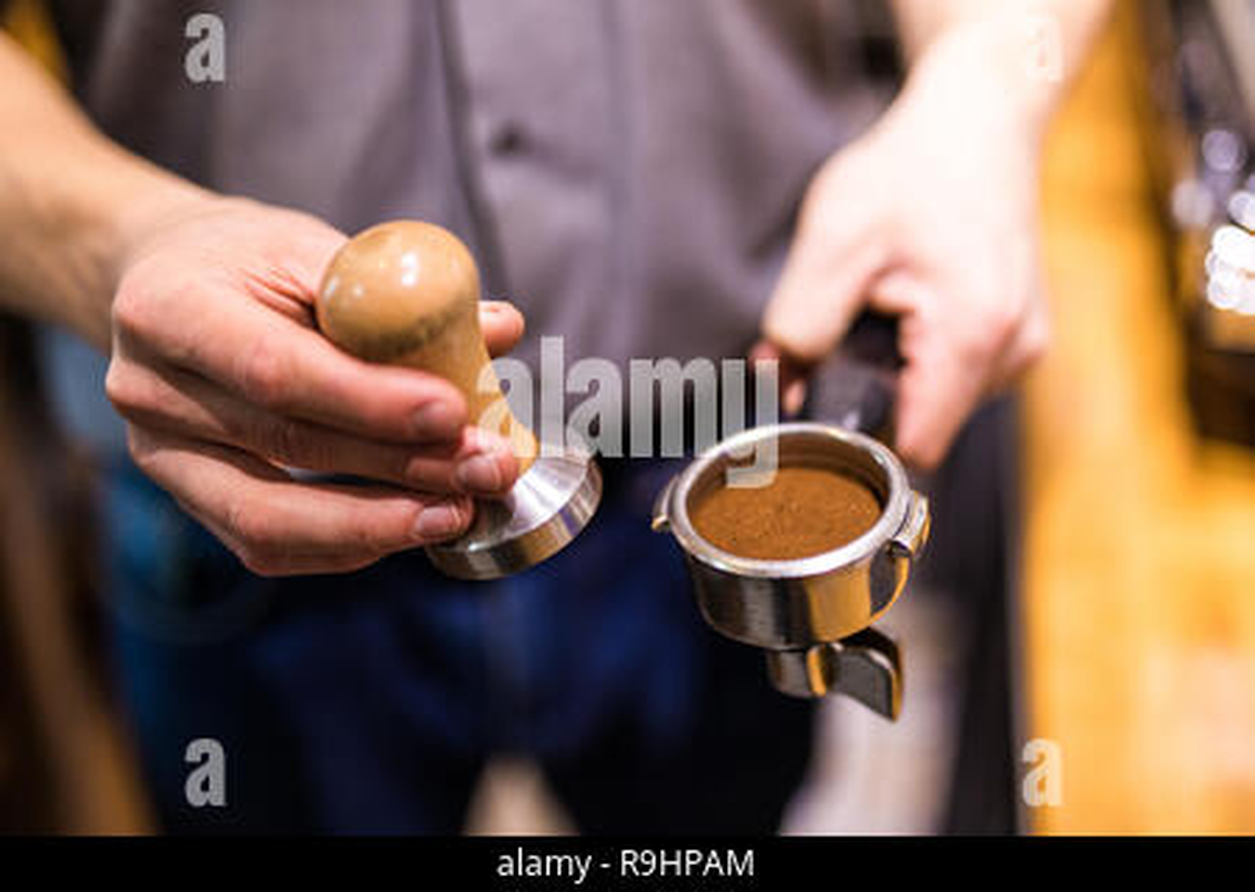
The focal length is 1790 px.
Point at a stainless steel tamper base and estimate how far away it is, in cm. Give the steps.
Position in the image: (525, 519)
Edge pixels: (450, 575), (595, 469)
Apparent size = √((595 - 450)² + (575 - 469)²) = 180 px
Actual size ≈ 5.3 cm
Depth = focal length · actual size / apparent size = 1790 · 5.3 / 180 = 52.7 cm
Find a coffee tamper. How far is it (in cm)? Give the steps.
Position in the image: (447, 341)
Edge pixels: (366, 229), (553, 553)
Apparent size = √((553 - 366)² + (553 - 229)²) = 374 px
Actual size ≈ 10.3 cm
Depth = focal length · actual size / apparent size = 1790 · 10.3 / 374 = 49.3 cm
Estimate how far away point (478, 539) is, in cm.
52.6
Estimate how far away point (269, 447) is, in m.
0.540
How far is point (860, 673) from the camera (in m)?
0.554
